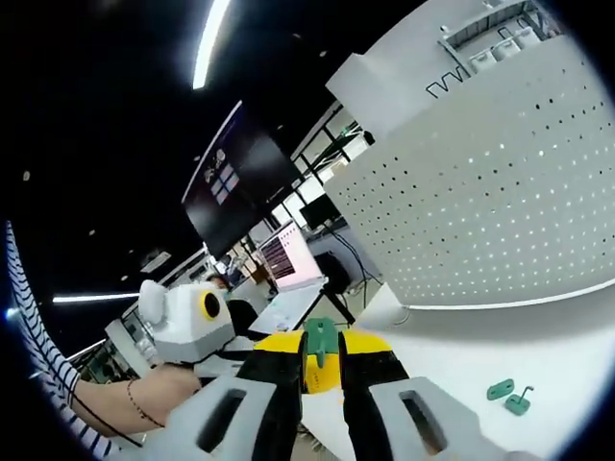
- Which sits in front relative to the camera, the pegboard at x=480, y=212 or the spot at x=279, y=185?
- the pegboard at x=480, y=212
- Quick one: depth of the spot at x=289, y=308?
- around 690 mm
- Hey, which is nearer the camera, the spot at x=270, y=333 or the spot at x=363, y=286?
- the spot at x=270, y=333
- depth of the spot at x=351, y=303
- around 2364 mm
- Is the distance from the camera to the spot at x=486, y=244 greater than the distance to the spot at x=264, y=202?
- nope
